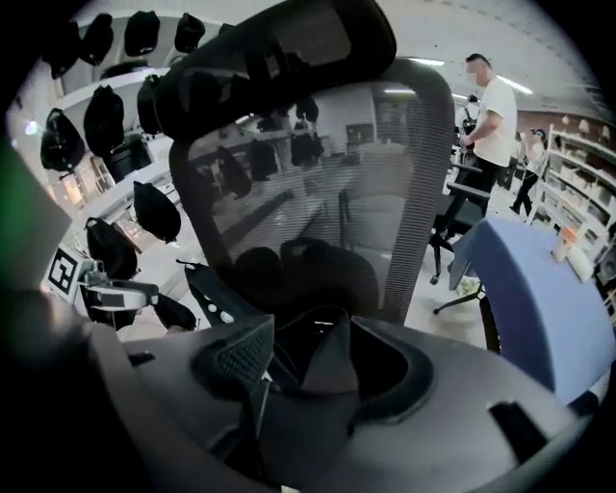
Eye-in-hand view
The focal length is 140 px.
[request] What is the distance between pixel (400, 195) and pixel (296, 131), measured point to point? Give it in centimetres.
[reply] about 17.1 centimetres
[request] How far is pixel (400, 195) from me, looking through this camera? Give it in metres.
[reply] about 0.175 metres
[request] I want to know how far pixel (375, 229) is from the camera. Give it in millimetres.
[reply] about 208 millimetres
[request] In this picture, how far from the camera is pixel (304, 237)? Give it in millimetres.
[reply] about 240 millimetres
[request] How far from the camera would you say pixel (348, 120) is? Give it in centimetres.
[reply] about 15.0 centimetres
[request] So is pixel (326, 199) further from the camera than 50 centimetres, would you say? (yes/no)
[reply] no
